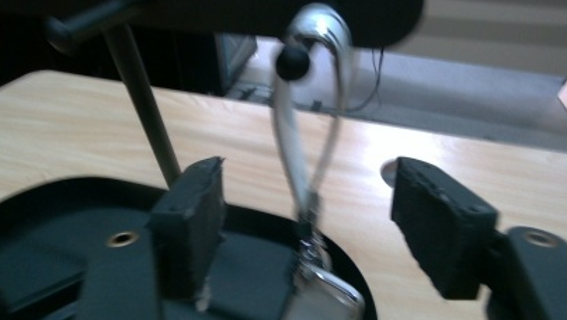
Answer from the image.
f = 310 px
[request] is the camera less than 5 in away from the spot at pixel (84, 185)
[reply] No
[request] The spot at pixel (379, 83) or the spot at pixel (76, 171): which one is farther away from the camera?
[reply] spot at pixel (379, 83)
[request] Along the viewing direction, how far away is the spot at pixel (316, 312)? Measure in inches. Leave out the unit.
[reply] 6
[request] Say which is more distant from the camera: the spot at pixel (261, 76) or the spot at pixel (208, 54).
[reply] spot at pixel (261, 76)
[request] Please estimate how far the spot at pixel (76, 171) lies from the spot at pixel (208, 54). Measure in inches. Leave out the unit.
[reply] 45
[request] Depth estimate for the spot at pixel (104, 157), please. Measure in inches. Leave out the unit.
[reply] 13
